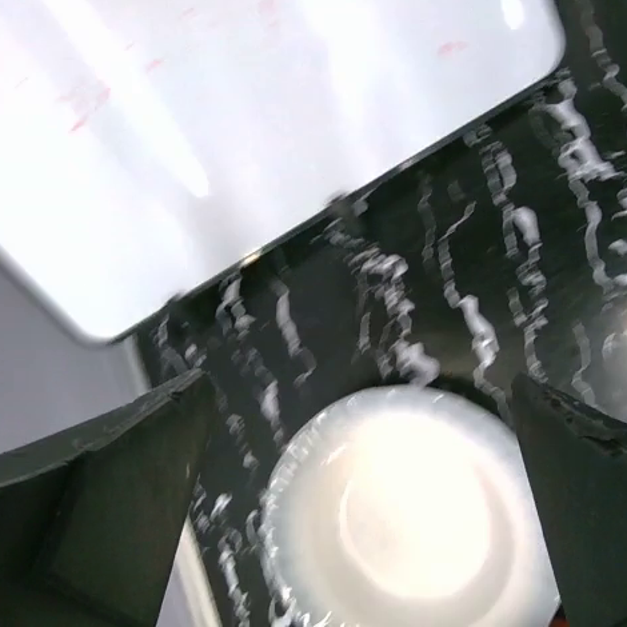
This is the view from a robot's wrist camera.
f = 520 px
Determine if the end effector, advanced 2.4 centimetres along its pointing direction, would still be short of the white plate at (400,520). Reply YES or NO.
YES.
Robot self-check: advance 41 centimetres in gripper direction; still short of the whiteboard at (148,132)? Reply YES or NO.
NO.
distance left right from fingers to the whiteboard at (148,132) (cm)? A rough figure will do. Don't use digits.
Fifteen centimetres left.
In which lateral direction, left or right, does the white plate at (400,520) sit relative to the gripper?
Right.
